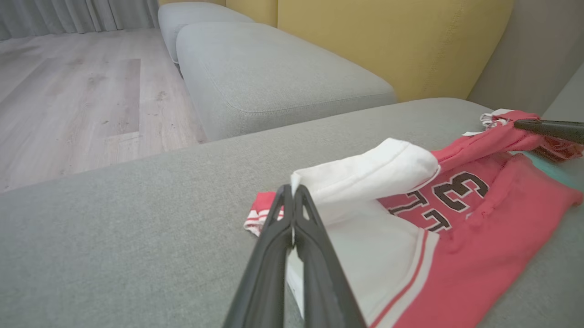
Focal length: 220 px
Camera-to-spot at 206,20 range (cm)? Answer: About 123.5 cm.
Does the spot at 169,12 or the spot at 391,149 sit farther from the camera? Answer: I'd go with the spot at 169,12.
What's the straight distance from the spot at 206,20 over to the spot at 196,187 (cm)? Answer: Just about 137.5 cm.
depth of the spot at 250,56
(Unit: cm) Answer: Looks like 71.2 cm.
